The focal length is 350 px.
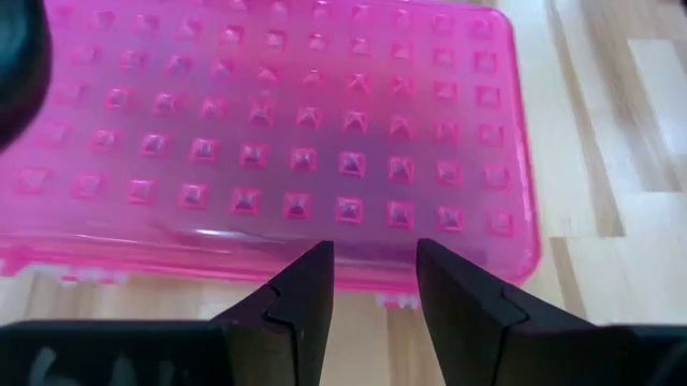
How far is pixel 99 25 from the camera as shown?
0.137m

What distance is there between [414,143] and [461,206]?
2.9 cm

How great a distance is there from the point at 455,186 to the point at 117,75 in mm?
133

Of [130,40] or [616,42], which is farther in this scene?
[616,42]

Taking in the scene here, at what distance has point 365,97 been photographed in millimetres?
135

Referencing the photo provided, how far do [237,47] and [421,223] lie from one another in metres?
0.099

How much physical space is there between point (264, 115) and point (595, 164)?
19.2 centimetres

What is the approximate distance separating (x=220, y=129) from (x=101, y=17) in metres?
0.071

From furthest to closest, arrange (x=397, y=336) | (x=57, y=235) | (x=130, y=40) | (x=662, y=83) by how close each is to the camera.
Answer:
1. (x=662, y=83)
2. (x=397, y=336)
3. (x=130, y=40)
4. (x=57, y=235)

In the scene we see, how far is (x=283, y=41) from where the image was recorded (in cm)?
14.1

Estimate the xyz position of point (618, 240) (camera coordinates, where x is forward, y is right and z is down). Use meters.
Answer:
(0.187, 0.149, 0.024)

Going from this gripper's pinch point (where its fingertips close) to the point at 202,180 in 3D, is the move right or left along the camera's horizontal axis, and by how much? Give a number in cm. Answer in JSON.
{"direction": "left", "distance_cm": 6.0}

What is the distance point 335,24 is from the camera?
146mm

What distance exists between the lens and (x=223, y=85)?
0.132 metres

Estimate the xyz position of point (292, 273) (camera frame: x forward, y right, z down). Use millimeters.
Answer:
(79, -12, 18)

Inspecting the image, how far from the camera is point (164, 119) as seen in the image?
0.126 m

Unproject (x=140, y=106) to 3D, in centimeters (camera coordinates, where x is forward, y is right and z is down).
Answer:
(12.7, -7.6, -3.3)

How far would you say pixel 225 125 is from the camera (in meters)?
0.127

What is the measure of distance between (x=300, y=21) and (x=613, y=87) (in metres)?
0.209

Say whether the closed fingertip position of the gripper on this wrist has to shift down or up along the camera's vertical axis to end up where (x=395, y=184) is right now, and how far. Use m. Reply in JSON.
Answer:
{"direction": "up", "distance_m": 0.023}

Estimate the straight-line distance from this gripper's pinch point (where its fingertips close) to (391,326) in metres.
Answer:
0.070

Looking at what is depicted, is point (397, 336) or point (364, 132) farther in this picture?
point (397, 336)

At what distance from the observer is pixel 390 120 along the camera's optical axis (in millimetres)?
133

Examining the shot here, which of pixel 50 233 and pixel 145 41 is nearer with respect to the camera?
pixel 50 233

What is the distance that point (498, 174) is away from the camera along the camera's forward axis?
12.8 cm

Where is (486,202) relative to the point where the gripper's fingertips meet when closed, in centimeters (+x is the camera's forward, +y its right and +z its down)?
(1.5, 4.0, -1.7)

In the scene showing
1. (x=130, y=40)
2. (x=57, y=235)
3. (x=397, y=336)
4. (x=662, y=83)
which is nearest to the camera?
(x=57, y=235)
